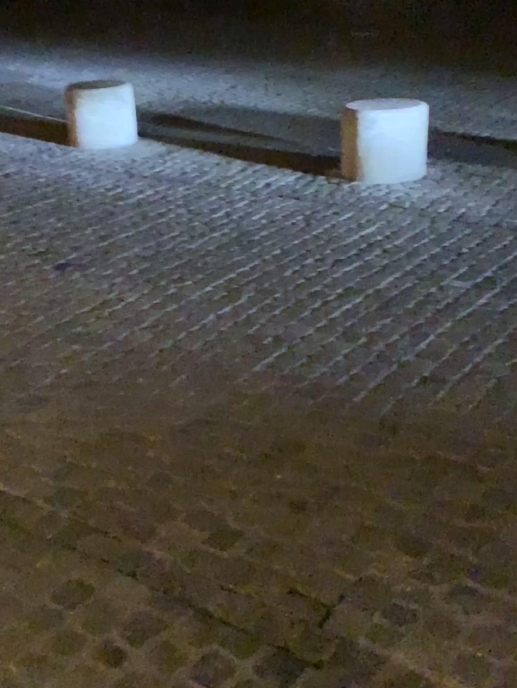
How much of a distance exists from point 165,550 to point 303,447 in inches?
23.1

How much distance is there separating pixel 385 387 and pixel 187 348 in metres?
0.74

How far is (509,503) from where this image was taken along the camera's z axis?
2.43 meters

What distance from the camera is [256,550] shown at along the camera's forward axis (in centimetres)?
228

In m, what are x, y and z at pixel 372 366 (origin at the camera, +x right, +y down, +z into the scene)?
(0.39, 0.08, 3.14)

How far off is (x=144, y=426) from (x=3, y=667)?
1026 millimetres

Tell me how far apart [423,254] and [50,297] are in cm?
170

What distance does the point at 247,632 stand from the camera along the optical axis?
6.63ft

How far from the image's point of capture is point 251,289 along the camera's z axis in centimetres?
383

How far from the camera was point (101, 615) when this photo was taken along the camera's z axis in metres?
2.06

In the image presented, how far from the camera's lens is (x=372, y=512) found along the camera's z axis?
2410 millimetres

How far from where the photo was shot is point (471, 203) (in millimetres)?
5061

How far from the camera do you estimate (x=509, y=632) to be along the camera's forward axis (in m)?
2.01

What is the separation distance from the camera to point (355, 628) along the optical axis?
2.03 meters

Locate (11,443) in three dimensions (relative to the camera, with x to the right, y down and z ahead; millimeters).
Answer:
(-753, 304, 2748)

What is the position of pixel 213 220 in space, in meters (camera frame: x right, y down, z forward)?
(-0.24, -0.65, 4.77)
